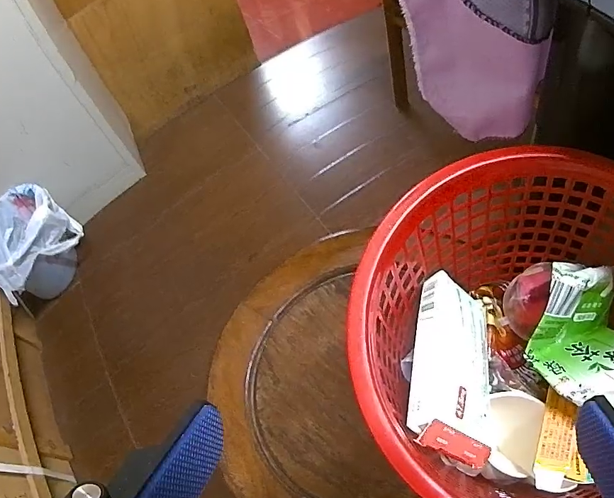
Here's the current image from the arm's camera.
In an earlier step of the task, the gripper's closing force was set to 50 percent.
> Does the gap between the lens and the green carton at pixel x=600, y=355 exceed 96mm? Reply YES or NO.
YES.
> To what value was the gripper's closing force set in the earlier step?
The gripper's closing force was set to 50 percent.
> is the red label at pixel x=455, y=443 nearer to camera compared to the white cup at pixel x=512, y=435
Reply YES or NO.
YES.
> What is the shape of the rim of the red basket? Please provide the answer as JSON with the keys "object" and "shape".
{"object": "rim of the red basket", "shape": "round"}
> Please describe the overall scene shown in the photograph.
The photograph looks down into a room with a dark brown floor, where a red plastic basket holds assorted items, including a white box and a green packet. A round wooden surface lies beside and partly beneath the basket, and a purple cloth hangs near the top of the view. A small bin lined with a whitish plastic bag stands at the left, and parts of the gripper are visible along the lower edge.
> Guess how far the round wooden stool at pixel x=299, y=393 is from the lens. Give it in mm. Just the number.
369
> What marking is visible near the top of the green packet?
A barcode
